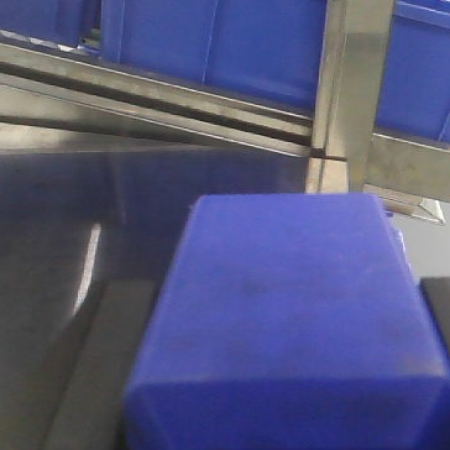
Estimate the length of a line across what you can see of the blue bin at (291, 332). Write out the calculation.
Actual size ≈ 4.0 cm
Endpoints: (146, 332), (437, 332)
Size in the image = 437 − 146 = 291 px
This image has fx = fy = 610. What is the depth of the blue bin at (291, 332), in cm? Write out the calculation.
Distance = focal length × actual size / size in the image = 610 × 4.0 / 291 = 8.4 cm
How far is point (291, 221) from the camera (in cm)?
11.2
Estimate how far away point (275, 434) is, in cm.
7.5
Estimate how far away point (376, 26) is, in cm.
59.9
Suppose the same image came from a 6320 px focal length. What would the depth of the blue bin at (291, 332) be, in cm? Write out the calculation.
Distance = focal length × actual size / size in the image = 6320 × 4.0 / 291 = 86.9 cm
